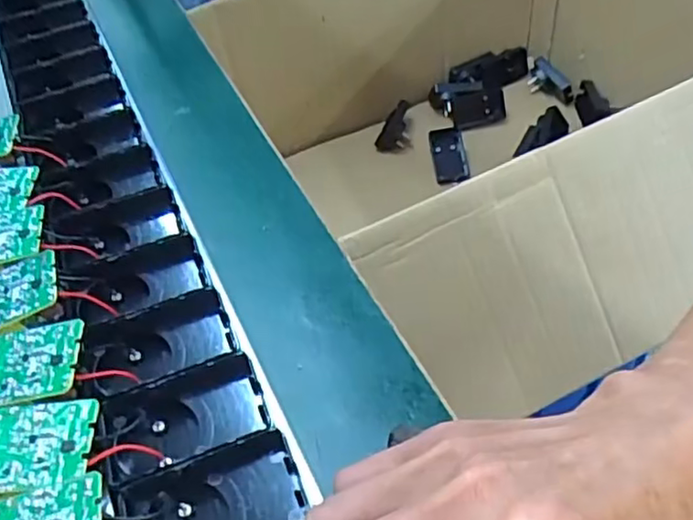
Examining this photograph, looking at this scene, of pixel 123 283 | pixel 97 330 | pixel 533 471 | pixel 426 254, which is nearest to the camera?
pixel 533 471

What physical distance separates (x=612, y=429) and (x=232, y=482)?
5.94 inches

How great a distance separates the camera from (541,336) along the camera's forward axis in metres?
0.53

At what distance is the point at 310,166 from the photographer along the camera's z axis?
872 millimetres

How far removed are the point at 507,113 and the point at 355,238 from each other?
534 millimetres

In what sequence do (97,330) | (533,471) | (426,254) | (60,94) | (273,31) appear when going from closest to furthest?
(533,471) < (97,330) < (60,94) < (426,254) < (273,31)

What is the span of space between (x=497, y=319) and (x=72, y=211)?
325 millimetres

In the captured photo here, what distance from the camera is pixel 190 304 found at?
327 mm

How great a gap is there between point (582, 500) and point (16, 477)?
0.688 ft

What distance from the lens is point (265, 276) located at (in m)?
0.43

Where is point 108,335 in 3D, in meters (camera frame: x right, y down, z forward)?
(-0.117, 0.037, 0.322)

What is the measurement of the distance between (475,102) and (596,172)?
0.43m

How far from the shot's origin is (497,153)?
0.89 m

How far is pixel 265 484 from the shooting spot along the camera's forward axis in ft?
0.89

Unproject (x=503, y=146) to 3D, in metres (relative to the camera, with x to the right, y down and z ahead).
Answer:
(0.213, -0.154, 0.895)

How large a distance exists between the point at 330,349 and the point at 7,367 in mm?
174

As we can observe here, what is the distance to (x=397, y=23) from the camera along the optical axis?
915 mm

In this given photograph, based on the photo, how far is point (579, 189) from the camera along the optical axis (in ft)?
1.75

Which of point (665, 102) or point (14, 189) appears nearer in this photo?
point (14, 189)

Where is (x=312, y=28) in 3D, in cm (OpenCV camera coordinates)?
(-4.4, -29.9, 85.2)

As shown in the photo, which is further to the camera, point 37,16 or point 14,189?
point 37,16

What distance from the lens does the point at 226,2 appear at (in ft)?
2.45
